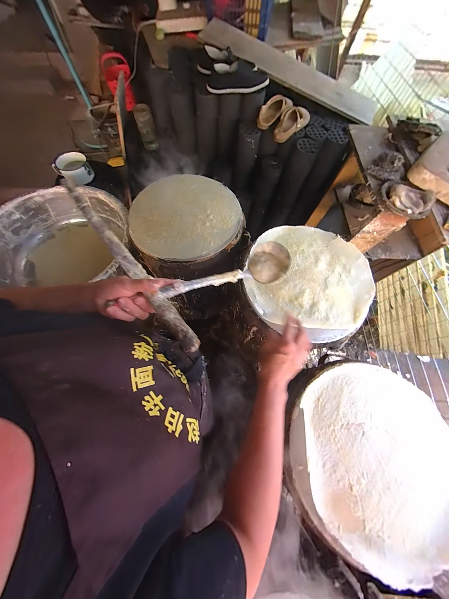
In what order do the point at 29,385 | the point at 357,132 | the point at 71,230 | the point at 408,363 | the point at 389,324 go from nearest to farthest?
the point at 29,385
the point at 357,132
the point at 71,230
the point at 389,324
the point at 408,363

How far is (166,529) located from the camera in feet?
0.699

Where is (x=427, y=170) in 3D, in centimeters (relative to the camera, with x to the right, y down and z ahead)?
(59.8, -37.9, 58.1)

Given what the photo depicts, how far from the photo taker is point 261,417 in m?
0.320

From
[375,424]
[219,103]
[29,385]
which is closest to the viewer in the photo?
[29,385]

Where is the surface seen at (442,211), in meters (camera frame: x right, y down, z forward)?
(0.677, -0.274, 0.613)

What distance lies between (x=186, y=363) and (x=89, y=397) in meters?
0.227

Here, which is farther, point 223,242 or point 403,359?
point 403,359

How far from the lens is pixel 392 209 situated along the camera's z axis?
59.4 cm

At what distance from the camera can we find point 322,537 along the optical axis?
388 mm

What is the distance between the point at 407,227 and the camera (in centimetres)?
94.4

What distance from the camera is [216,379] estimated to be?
1.266 m

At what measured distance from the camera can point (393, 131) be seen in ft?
2.384

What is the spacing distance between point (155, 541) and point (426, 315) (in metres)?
1.352

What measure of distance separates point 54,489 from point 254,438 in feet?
0.814

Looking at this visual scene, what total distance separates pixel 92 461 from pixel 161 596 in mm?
126

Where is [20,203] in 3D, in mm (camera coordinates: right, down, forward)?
(-856, -404, 827)

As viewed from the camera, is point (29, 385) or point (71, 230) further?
point (71, 230)

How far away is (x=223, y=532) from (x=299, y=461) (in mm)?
252

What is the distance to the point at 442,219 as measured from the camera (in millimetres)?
595

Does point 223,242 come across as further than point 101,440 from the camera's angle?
Yes

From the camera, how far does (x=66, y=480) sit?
0.162 meters

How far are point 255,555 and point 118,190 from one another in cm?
138.4
